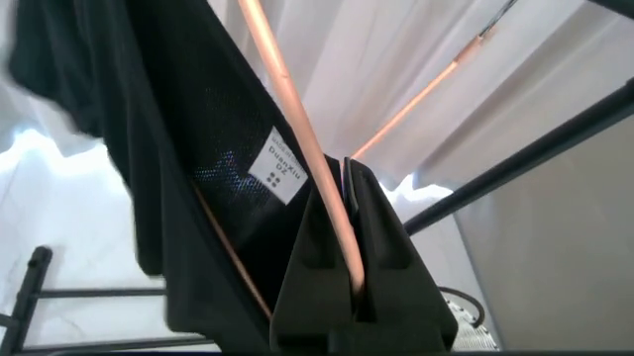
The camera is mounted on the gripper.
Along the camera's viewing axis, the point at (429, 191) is 1.53 m out.
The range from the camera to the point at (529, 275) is 1.21 m.
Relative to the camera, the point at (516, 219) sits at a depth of 1.28 m.
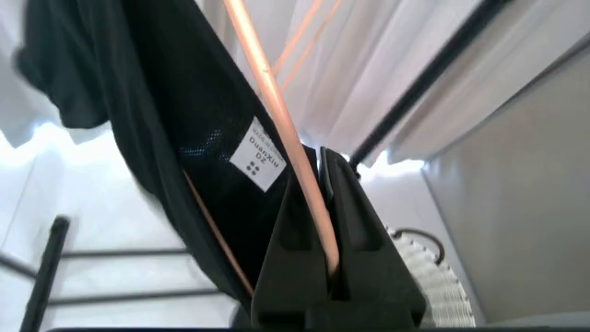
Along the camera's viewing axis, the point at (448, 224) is 1.43 m out.
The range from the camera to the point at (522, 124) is 1.16 m.
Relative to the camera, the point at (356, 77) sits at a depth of 1.03 m.
